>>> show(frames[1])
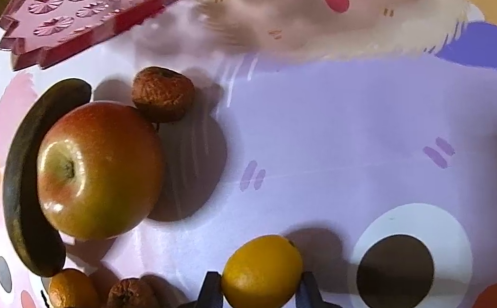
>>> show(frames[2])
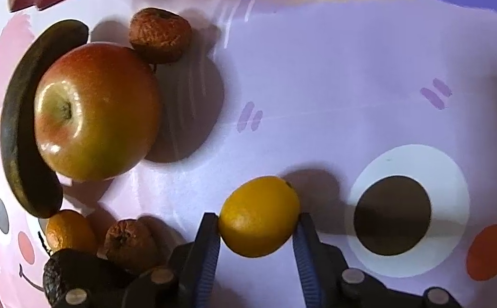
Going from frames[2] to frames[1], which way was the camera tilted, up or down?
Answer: up
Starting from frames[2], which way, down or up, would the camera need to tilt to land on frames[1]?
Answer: up
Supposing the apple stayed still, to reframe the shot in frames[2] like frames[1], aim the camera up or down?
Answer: up
